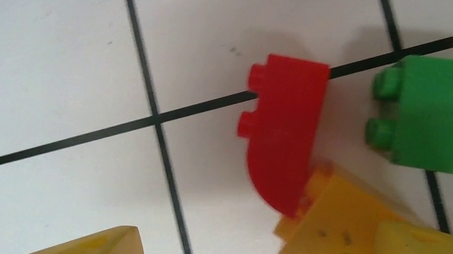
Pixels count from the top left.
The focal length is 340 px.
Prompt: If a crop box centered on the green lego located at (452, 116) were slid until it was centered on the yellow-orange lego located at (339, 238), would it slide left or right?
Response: Left.

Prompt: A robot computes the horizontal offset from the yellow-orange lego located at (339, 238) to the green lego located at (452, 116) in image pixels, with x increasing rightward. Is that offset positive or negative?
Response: Positive.

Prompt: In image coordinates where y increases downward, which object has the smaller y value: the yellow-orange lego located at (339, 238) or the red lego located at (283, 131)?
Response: The red lego.

